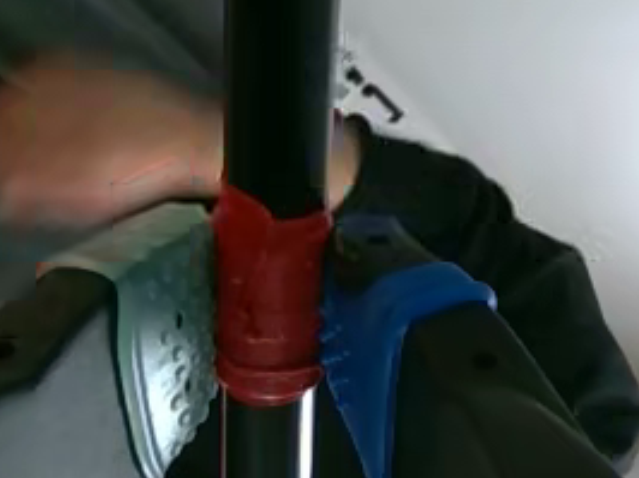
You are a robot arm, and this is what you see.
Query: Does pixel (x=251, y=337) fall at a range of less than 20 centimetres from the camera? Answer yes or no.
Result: yes
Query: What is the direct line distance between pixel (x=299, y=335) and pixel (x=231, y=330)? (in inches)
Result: approximately 0.3 inches
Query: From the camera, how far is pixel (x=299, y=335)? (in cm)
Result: approximately 12.2 centimetres
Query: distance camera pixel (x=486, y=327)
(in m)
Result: approximately 0.096 metres
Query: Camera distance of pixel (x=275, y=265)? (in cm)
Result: approximately 11.8 centimetres
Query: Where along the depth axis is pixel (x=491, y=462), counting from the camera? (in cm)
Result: approximately 7.6 centimetres
